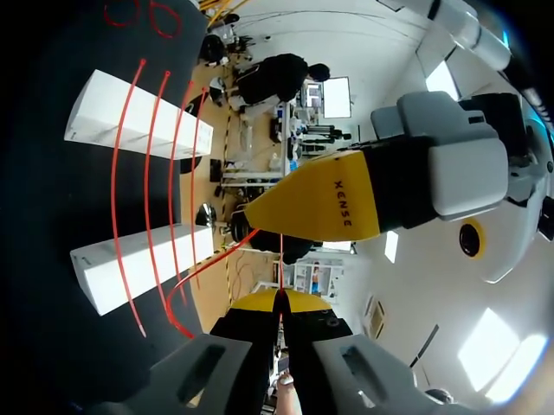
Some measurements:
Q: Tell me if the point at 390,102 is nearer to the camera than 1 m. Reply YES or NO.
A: NO.
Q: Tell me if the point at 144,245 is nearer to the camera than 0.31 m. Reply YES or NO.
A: YES.
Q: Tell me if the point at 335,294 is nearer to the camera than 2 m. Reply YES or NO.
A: NO.
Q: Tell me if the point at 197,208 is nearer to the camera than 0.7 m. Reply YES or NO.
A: NO.
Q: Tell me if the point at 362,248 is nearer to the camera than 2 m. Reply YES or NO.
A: NO.
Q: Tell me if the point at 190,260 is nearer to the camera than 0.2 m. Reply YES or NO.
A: NO.
